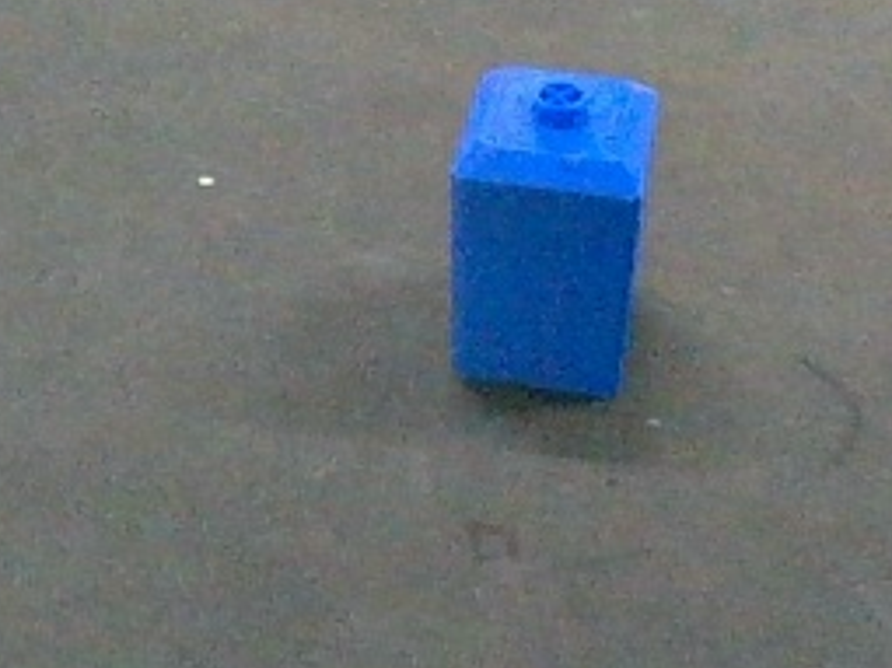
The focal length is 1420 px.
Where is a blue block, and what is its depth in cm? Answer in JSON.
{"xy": [554, 166], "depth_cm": 33.0}
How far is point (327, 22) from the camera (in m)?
0.51
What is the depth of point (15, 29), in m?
0.51
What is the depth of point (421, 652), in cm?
31.8
